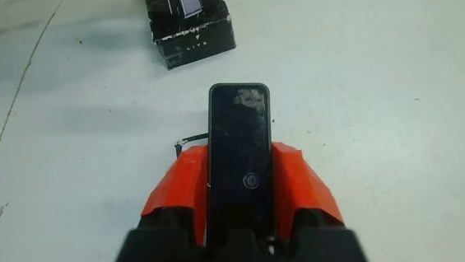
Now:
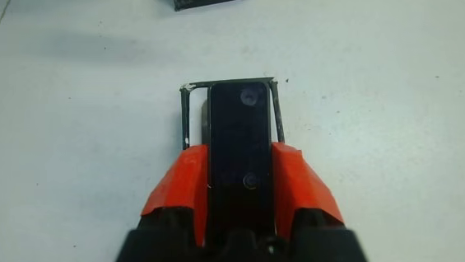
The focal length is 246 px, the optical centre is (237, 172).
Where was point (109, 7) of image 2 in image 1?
[110, 73]
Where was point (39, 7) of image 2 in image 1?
[51, 79]
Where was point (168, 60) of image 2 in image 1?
[165, 115]
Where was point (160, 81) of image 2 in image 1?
[160, 135]
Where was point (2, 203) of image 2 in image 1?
[28, 261]
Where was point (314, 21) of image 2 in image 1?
[293, 63]
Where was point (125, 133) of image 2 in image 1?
[132, 185]
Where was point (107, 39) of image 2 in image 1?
[111, 103]
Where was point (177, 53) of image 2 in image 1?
[172, 107]
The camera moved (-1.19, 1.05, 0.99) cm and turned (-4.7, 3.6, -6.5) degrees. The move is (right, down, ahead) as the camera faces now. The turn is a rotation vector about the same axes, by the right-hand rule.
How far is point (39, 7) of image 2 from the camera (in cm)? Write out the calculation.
Same point in image 1: (51, 79)
Lens distortion: too large to triangulate
Depth ≈ 17.3 cm
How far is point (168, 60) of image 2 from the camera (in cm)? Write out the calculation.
Same point in image 1: (165, 115)
Lens distortion: small
Corrected for the turn = (165, 115) rotated by (4.7, -3.6, 6.5) degrees = (154, 83)
Shift in y = 83 - 60 = 23 px
Pixels from centre = 83 - 172 = -89 px
Depth = (focal length × move down - pixels from centre × move ahead) / shift = (246 × 1.05 - (-89) × 0.99) / 23 = (258.3 - (-88.11)) / 23 = 346.41 / 23 = 15.1 cm
